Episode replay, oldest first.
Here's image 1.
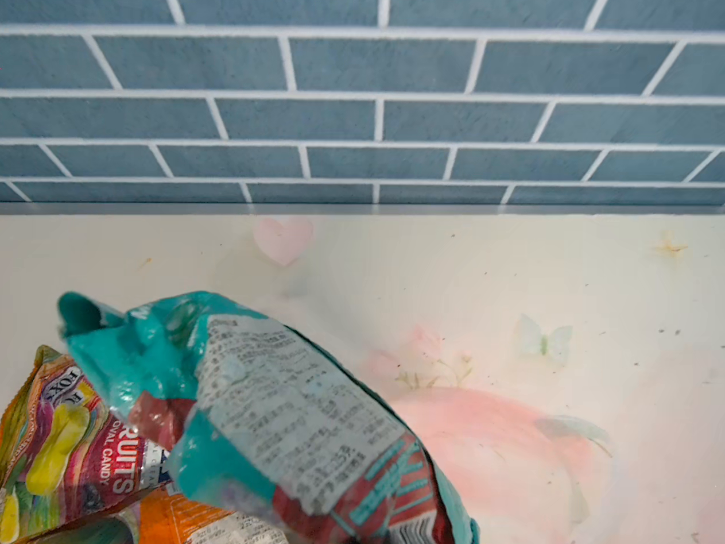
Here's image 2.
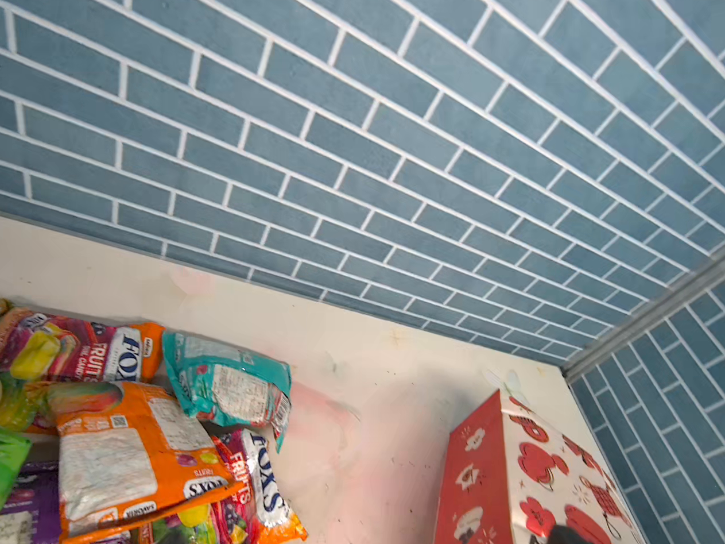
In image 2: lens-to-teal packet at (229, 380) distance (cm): 39.0
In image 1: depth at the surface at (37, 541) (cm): 17.8
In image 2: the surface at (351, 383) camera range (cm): 54.7
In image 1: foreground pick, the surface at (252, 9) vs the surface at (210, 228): surface at (252, 9)
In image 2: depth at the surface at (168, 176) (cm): 49.4
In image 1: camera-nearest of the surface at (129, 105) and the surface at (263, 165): surface at (129, 105)
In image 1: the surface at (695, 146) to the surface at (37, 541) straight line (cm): 49.2
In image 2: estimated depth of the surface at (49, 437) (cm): 33.4
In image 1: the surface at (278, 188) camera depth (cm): 36.8
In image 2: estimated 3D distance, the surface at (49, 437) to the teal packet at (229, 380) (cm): 15.8
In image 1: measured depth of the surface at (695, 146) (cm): 31.3
